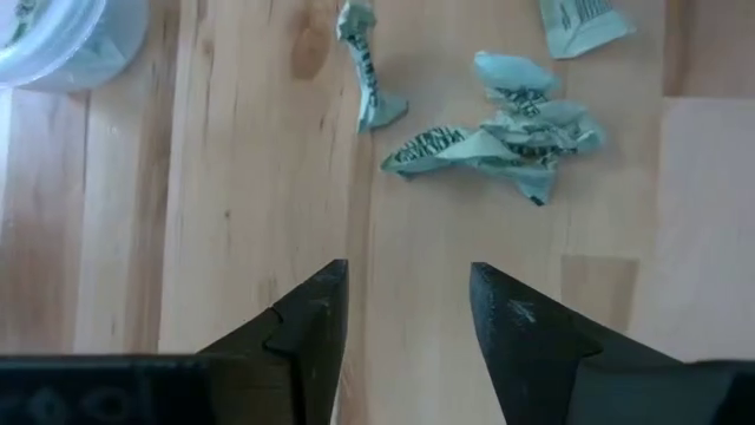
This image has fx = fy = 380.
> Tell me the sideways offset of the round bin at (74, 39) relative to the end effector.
Left 12.5cm.
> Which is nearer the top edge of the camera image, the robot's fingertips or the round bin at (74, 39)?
The round bin at (74, 39).
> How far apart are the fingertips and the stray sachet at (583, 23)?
13.4cm.
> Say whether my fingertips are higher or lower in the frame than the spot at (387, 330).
Higher.
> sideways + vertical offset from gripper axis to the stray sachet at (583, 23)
Right 7.5cm; up 7.7cm.
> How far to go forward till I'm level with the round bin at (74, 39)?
5.9cm.
